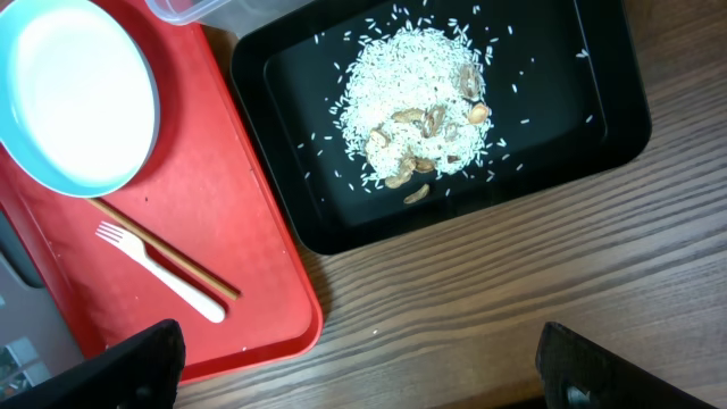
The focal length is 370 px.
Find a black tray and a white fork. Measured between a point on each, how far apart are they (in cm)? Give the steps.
Black tray: pixel (574, 89), depth ≈ 28.2 cm
White fork: pixel (111, 233), depth ≈ 38.5 cm
Offset in the image plane ≈ 44.3 cm
Depth offset = 38.5 - 28.2 = 10.3 cm
Straight-line distance = √(offset in the image plane² + depth offset²) = √(44.3² + 10.3²) = 45.5 cm
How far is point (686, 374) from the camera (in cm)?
32.0
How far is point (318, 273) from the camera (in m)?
0.36
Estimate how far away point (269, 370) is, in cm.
39.8
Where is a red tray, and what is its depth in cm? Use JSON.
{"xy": [198, 197], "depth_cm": 36.1}
